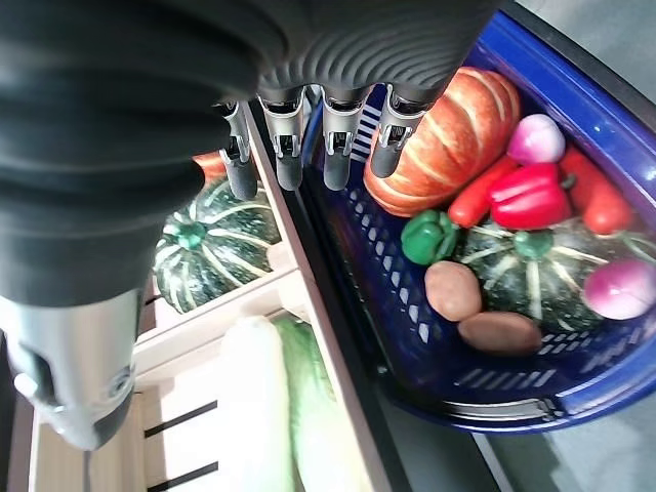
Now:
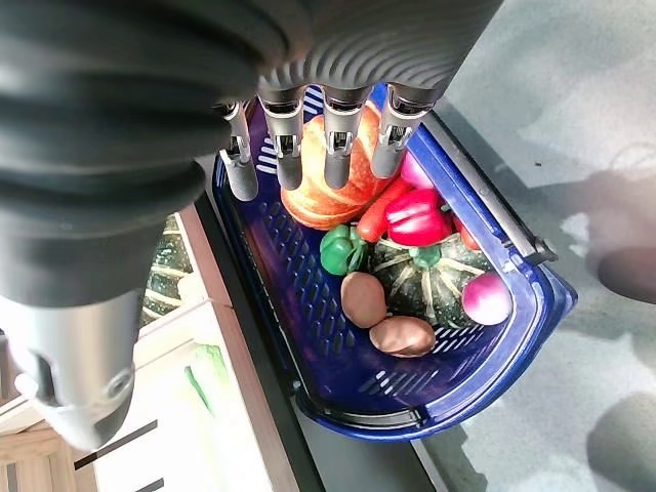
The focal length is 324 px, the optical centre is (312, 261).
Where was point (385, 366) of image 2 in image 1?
[480, 363]
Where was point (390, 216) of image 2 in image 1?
[494, 195]
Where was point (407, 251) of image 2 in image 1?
[509, 239]
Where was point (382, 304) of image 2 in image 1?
[476, 297]
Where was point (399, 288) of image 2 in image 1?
[497, 280]
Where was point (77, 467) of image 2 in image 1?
[146, 436]
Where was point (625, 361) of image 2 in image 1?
out of view
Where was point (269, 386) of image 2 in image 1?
[353, 367]
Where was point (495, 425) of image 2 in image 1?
[593, 457]
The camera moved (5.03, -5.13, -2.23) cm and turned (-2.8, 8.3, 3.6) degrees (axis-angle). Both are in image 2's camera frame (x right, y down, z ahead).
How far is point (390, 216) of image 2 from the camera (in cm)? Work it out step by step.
Match in image 1: (494, 195)
Lens distortion: small
Corrected for the turn = (494, 195) rotated by (2.8, -8.3, -3.6) degrees = (434, 174)
Shift in x = 434 - 390 = 44 px
Pixels from centre = 434 - 312 = 122 px
Depth = (focal length × move right - pixels from centre × move ahead) / shift = (324 × 5.03 - 122 × (-2.23)) / 44 = (1629.72 - (-272.06)) / 44 = 1901.78 / 44 = 43.2 cm
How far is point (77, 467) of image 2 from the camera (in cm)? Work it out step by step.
Match in image 1: (146, 436)
Lens distortion: small
Corrected for the turn = (146, 436) rotated by (2.8, -8.3, -3.6) degrees = (99, 442)
Shift in y = 442 - 467 = -25 px
Pixels from centre = 442 - 261 = 181 px
Depth = (focal length × move down - pixels from centre × move ahead) / shift = (324 × (-5.13) - 181 × (-2.23)) / (-25) = (-1662.12 - (-403.63)) / (-25) = -1258.49 / (-25) = 50.3 cm
